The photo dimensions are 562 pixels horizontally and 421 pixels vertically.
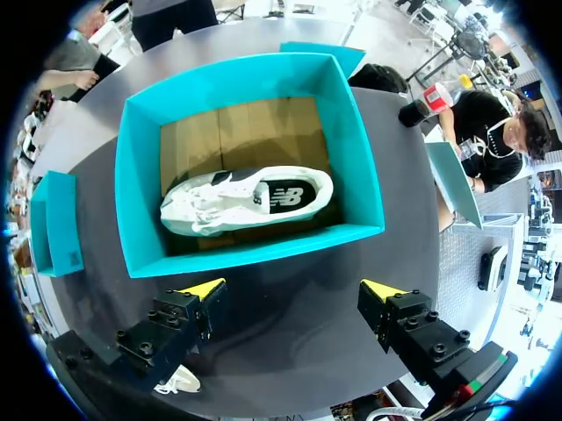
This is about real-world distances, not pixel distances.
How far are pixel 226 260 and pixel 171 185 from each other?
0.229m

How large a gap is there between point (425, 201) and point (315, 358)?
0.496m

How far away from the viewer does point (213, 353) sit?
12.84 inches

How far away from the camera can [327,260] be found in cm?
36.1

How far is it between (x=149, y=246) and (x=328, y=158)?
1.238ft

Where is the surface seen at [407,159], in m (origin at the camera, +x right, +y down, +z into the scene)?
(0.289, -0.144, 0.392)

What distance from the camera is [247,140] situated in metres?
0.334

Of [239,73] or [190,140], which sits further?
[190,140]

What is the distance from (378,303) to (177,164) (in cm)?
39.3

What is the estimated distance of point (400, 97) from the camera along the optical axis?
0.397 m

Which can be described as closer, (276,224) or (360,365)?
(276,224)

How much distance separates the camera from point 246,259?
20.3 cm

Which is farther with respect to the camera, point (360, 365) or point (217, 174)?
point (360, 365)

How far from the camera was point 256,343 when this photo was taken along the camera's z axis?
34.1 centimetres

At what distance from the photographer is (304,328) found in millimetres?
356

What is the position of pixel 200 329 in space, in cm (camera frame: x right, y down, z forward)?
(-4.6, 5.7, 7.1)

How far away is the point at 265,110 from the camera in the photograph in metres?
0.338

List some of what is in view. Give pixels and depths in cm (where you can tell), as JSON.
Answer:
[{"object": "white shoe", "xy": [247, 197], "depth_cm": 23.8}, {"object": "teal lid", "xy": [453, 181]}]
